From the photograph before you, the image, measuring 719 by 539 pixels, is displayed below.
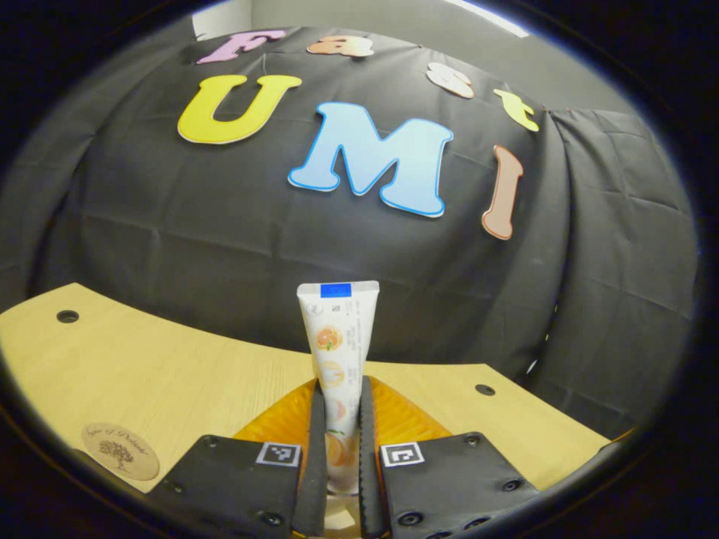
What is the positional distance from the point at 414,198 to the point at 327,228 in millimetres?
248

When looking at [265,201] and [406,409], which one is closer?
[406,409]

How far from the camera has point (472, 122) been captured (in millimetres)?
601

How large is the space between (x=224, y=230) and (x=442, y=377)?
65.0cm

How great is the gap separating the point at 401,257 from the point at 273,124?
0.533m

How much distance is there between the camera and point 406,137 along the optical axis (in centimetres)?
57.7

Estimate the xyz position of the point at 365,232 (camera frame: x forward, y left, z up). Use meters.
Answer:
(0.592, -0.016, 0.105)

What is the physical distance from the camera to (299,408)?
9.4 cm

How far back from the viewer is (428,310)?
645 mm

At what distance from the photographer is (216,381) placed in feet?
0.907

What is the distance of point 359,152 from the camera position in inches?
22.11

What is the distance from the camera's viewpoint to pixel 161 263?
45.3cm

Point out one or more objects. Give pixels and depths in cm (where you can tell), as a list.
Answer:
- toothpaste (339, 351): 10.2 cm
- round coaster (120, 451)

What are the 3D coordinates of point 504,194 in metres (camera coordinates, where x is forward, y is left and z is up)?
(0.641, -0.473, 0.278)

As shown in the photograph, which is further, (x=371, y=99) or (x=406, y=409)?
(x=371, y=99)

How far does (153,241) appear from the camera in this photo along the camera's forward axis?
43.8 cm

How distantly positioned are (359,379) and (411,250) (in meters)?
0.536

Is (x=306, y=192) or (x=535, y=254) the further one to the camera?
(x=535, y=254)
